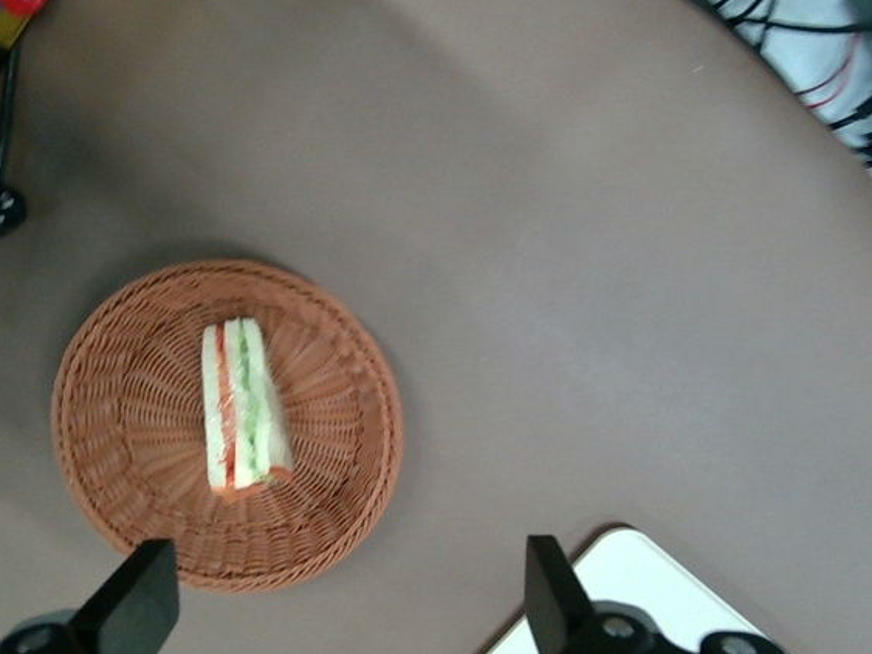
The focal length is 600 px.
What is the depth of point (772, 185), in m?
0.54
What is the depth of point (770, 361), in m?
0.57
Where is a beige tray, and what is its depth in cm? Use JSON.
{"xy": [648, 577], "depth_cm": 60.6}
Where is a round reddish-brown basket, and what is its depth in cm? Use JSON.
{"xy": [118, 430], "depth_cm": 53.8}
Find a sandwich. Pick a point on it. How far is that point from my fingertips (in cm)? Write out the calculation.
Where the fingertips would meet: pixel (387, 536), depth ≈ 16.3 cm
Sandwich: pixel (242, 405), depth ≈ 46.1 cm
Forward = object depth - fingertip depth = 46.1 - 16.3 = 29.8 cm
Right of the fingertips ≈ -13.3 cm
Down from the fingertips ≈ -0.6 cm
Distance = sqrt(forward^2 + right^2 + down^2) = sqrt(29.8^2 + (-13.3)^2 + (-0.6)^2) = 32.6 cm
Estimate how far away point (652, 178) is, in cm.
53.7
